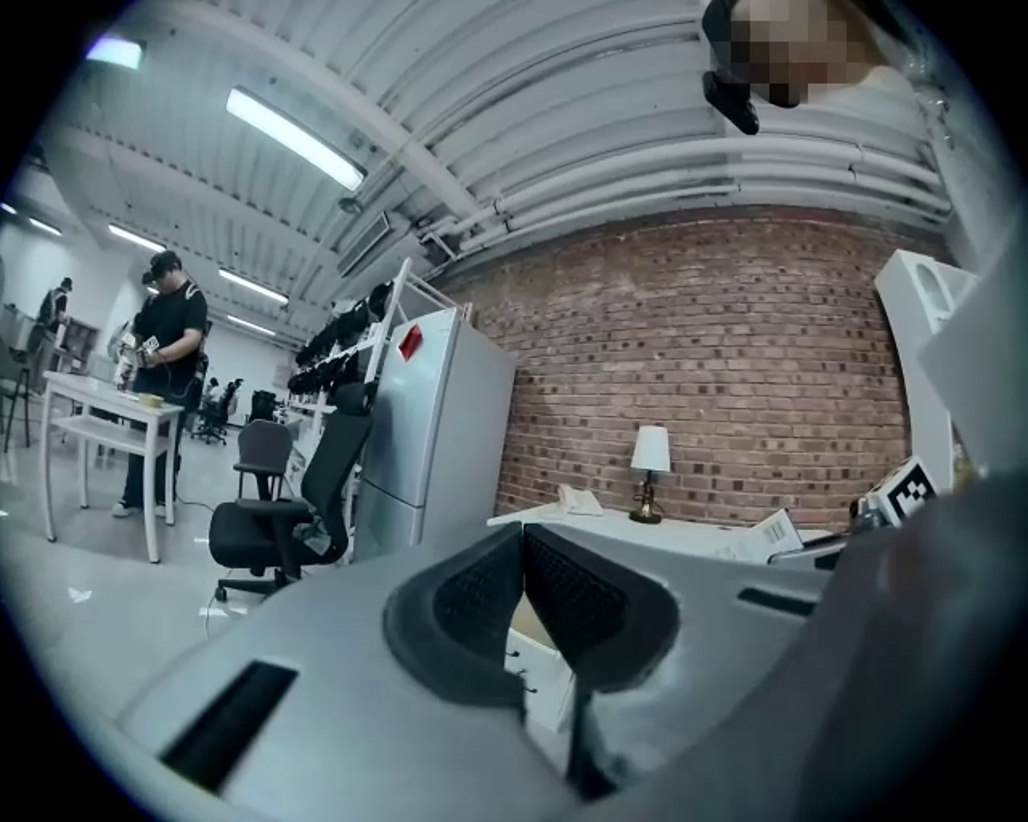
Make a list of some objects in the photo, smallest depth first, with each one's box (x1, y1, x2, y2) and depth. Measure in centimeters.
white table: [488, 503, 827, 559]; 62.5 cm
table lamp: [630, 425, 670, 523]; 85.6 cm
white refrigerator: [353, 308, 516, 560]; 90.6 cm

